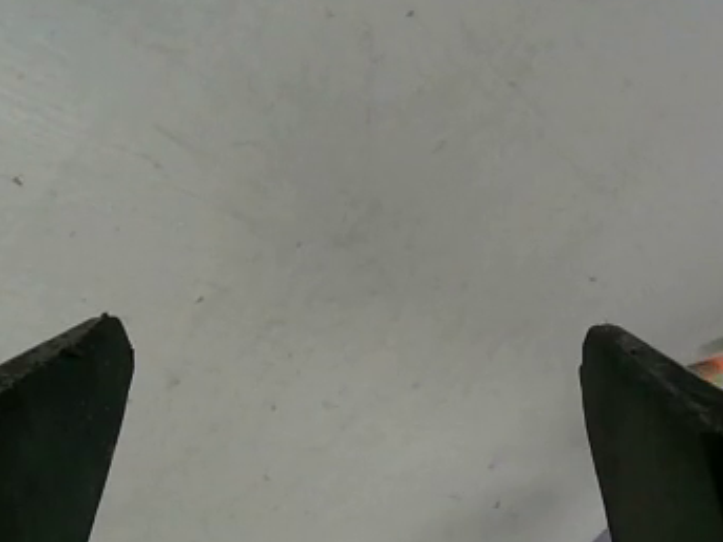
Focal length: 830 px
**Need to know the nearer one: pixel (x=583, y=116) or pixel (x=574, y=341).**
pixel (x=583, y=116)

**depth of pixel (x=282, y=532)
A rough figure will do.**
49 cm

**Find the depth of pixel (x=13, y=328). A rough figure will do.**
29 cm

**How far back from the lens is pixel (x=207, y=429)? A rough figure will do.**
39 cm

